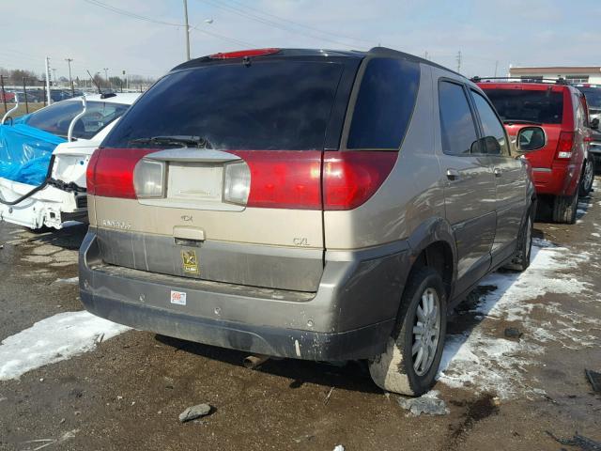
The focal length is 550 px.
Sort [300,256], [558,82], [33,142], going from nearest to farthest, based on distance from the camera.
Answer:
[300,256], [33,142], [558,82]

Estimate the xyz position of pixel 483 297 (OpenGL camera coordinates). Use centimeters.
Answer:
(167, -66, -502)

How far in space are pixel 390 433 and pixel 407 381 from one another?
0.29m

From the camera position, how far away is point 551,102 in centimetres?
775

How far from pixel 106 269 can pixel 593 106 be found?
17.4 metres

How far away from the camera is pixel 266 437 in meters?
2.80

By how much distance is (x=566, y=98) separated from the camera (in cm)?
771

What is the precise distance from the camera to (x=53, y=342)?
12.6 ft

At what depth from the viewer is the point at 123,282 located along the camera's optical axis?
9.58 ft

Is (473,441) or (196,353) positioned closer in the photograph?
(473,441)

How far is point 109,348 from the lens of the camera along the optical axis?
380 centimetres

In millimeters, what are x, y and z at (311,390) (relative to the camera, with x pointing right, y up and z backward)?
(64, -982, -3279)

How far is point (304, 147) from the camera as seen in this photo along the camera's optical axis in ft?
8.27

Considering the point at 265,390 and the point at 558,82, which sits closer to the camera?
the point at 265,390

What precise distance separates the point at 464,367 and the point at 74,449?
2.35 m

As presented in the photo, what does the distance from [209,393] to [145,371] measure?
1.72ft

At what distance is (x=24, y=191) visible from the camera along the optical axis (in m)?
5.86

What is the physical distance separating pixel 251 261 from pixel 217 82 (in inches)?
41.6

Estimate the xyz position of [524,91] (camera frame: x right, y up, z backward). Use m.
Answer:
(3.21, 1.92, -7.89)

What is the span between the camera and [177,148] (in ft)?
9.07

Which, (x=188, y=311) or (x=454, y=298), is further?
(x=454, y=298)

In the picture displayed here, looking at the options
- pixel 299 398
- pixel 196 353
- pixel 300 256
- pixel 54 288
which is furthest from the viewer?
pixel 54 288

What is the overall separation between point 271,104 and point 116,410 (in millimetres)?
1867
